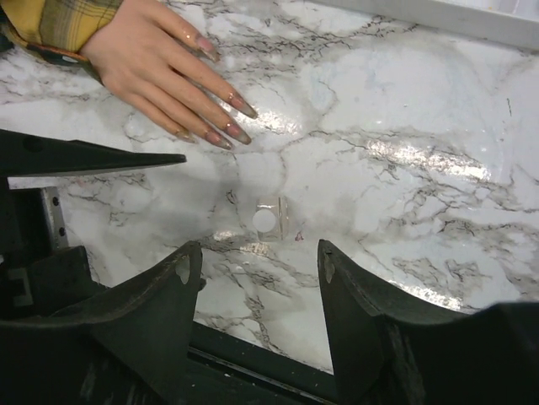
Operator: If this photo were mirrored side-to-side, on which side of centre would the white tray at pixel column 506, row 21 be: right or left?
Robot: Left
Operator: If the white tray at pixel column 506, row 21 were pushed to the right in the image, would it end up nearer the photo's centre?
Robot: No
Operator: From which side should air be blown at the plaid sleeve at pixel column 51, row 29 to move it toward the photo's middle, right or left?
Robot: Left
Operator: Seen from the wrist camera, if the gripper carried a box over to the plaid sleeve at pixel column 51, row 29, which way would the gripper move, right or left?
Robot: Left
